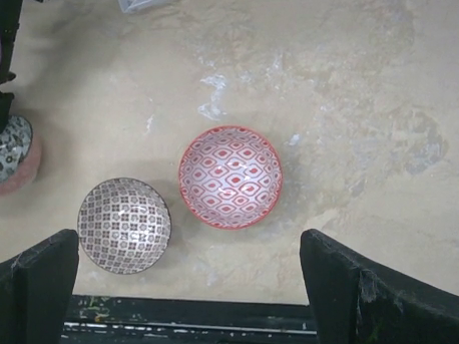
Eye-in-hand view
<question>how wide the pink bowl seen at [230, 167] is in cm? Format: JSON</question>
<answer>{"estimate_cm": 11.6}</answer>
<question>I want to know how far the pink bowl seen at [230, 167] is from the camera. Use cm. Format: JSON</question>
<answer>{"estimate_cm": 49.3}</answer>
